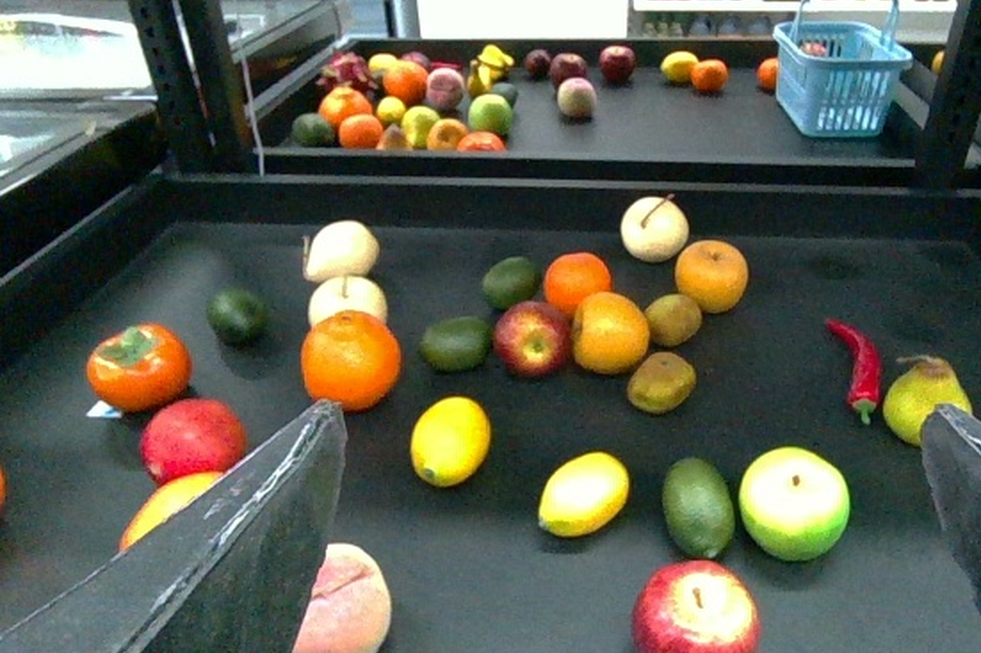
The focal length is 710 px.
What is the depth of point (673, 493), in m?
0.568
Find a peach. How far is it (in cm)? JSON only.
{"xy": [339, 609], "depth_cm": 45.6}
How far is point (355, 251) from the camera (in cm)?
87.3
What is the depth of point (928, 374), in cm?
65.5
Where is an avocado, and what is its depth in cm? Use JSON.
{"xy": [698, 502], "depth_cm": 55.2}
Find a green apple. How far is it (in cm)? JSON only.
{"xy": [793, 502], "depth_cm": 54.3}
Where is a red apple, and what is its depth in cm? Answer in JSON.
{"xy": [693, 623], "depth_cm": 45.3}
